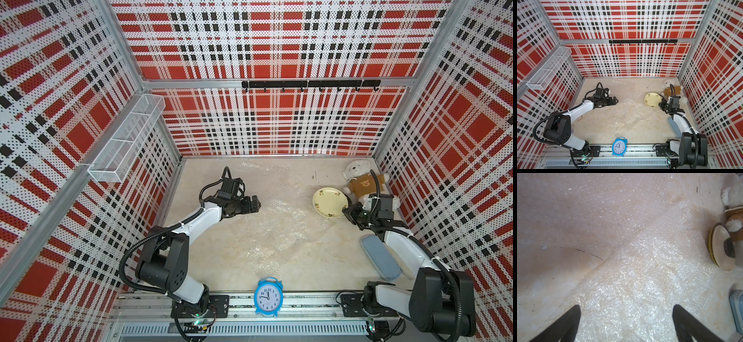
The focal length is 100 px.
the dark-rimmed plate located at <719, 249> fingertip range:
43.1 centimeters.
